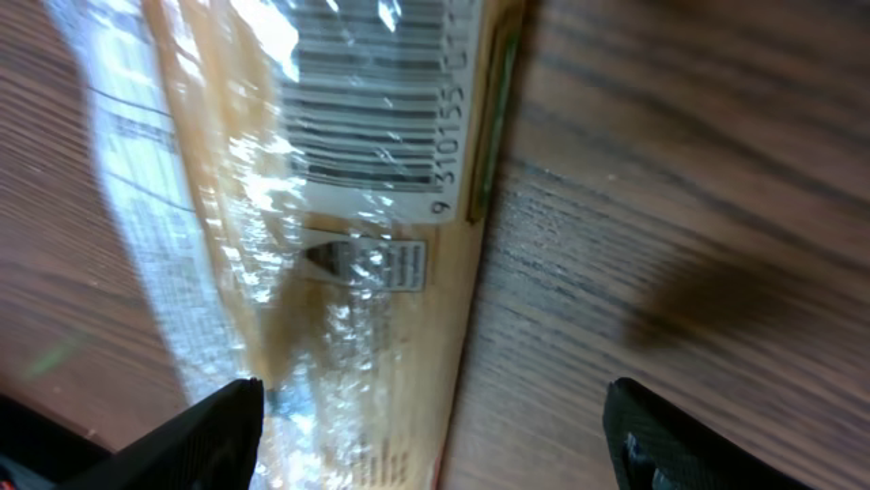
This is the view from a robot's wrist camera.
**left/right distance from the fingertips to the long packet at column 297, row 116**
left by 2.2 cm

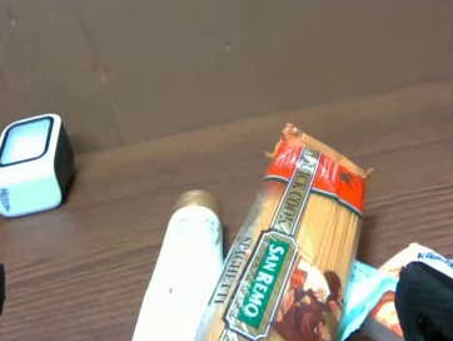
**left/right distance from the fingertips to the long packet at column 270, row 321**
right by 4.1 cm

